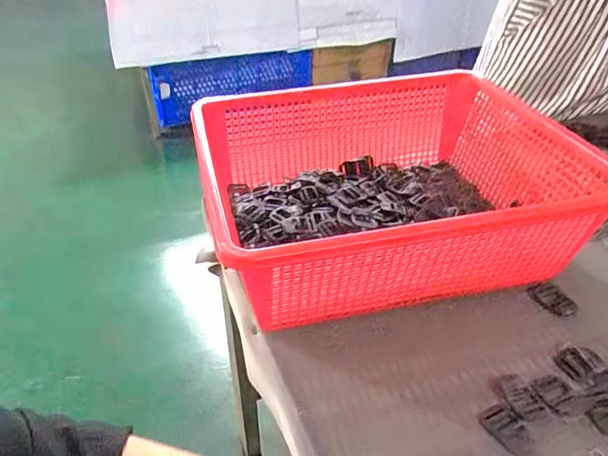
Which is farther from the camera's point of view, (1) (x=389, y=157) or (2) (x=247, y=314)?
(1) (x=389, y=157)

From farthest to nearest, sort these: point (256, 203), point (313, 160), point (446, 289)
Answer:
point (313, 160)
point (256, 203)
point (446, 289)

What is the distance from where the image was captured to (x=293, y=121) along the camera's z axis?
2.110 feet

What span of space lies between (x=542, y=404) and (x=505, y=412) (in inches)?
1.32

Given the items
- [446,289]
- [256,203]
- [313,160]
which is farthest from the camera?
[313,160]

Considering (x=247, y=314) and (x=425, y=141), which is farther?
(x=425, y=141)

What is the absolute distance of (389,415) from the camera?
39.6 centimetres

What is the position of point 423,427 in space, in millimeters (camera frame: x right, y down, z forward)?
(97, 162, 393)

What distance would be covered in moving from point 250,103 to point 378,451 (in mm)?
425

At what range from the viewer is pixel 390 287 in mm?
453

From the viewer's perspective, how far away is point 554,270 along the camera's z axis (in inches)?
19.93

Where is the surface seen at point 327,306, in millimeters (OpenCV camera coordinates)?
(22, 74, 448)

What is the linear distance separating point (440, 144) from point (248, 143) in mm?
283

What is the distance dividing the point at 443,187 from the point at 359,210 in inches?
5.39

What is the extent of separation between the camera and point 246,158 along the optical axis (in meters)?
0.69

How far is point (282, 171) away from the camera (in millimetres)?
689

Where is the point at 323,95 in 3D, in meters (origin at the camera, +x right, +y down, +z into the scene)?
(0.026, -0.178, 0.639)

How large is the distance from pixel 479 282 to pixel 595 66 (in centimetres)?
46.6

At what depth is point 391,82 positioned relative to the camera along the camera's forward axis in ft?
2.18

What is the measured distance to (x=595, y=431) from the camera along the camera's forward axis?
0.39m

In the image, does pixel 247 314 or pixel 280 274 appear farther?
pixel 247 314

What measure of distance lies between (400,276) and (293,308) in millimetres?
103

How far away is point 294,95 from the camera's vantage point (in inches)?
24.48
